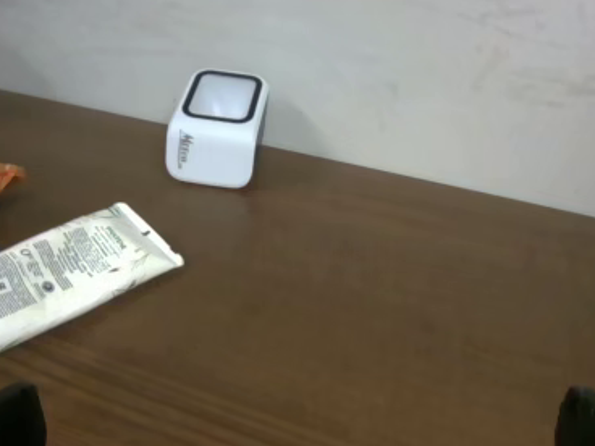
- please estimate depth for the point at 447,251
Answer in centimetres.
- Somewhere near 48.8 cm.
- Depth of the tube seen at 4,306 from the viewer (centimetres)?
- It's roughly 30.8 cm from the lens.
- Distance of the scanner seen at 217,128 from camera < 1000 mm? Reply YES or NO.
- YES.
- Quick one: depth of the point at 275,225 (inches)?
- The point at 275,225 sits about 19.4 in away.
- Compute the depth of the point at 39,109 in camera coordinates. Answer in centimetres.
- The depth is 68.4 cm.
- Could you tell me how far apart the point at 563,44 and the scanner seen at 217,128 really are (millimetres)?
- Just about 353 mm.
